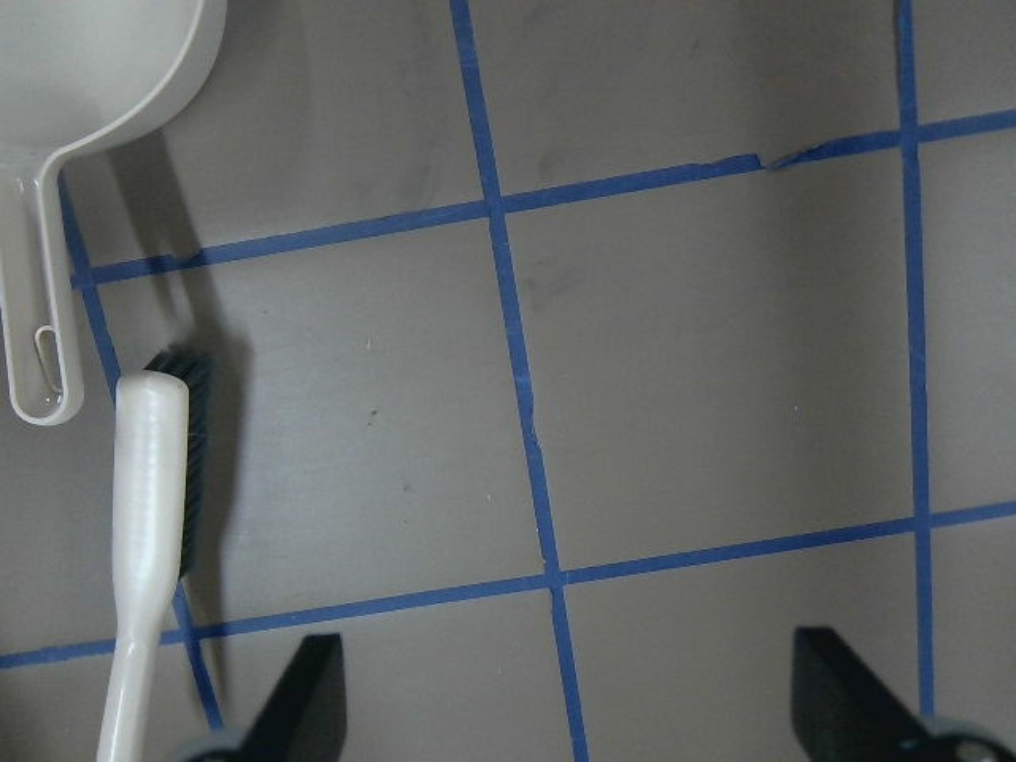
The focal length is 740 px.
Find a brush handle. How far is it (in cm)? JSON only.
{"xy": [150, 451], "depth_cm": 39.4}
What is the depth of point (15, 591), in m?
0.48
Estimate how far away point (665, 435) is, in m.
0.45
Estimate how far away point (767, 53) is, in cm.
40.0
